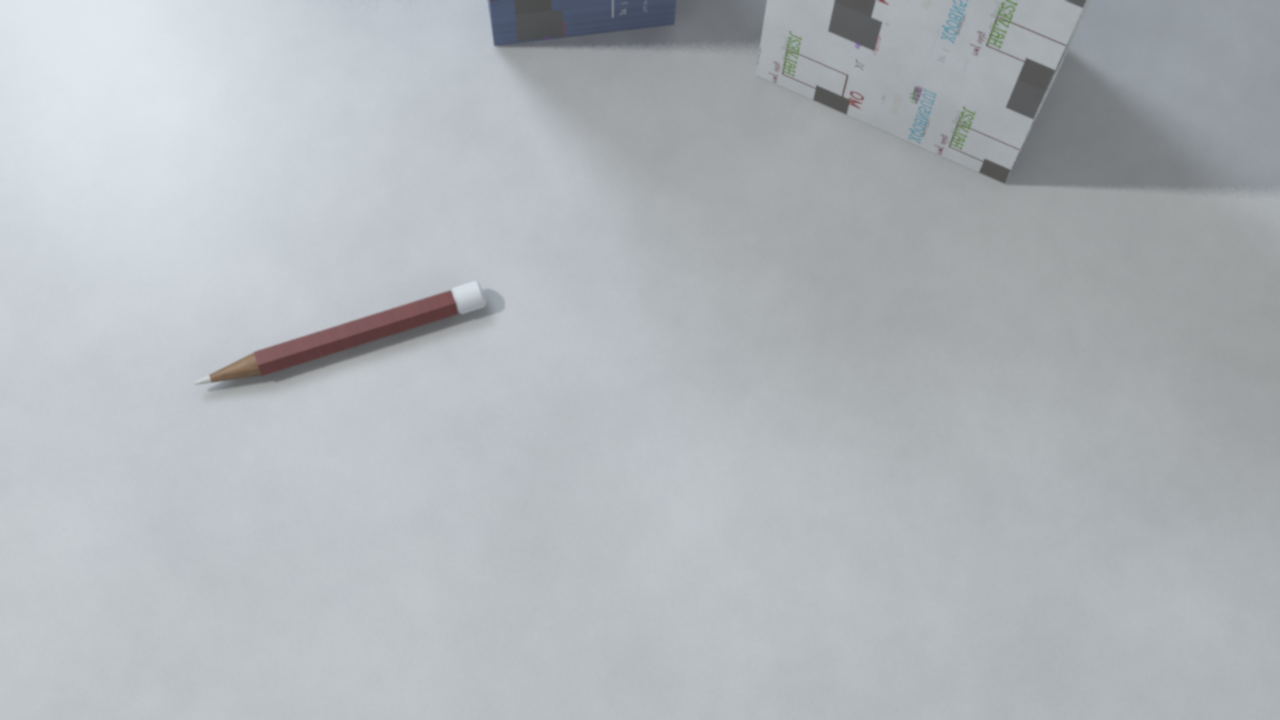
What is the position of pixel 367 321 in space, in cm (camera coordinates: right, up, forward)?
(-9.1, 1.3, 59.3)

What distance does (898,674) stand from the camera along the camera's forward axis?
0.560 meters

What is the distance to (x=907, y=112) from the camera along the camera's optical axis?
2.027ft

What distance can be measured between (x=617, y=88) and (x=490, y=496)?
0.160 metres

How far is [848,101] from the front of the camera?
2.065 feet

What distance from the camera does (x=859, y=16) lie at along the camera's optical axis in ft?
1.912

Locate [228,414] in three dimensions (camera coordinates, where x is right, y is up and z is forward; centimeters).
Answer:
(-13.7, -1.8, 58.8)

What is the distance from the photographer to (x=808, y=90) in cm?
63.5

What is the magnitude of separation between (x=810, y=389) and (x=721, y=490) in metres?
0.047

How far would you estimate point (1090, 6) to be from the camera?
2.161 feet

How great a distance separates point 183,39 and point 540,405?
0.194 m

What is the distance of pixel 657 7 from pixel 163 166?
0.184 m

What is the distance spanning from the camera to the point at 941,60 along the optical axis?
58.2 cm

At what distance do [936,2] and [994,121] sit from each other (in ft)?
0.190

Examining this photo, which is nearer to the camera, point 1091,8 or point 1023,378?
point 1023,378

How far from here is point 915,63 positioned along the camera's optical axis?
591mm

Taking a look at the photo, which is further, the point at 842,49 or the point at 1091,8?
the point at 1091,8

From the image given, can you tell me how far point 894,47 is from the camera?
23.17 inches

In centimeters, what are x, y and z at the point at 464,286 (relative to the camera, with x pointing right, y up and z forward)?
(-5.9, 2.5, 59.9)
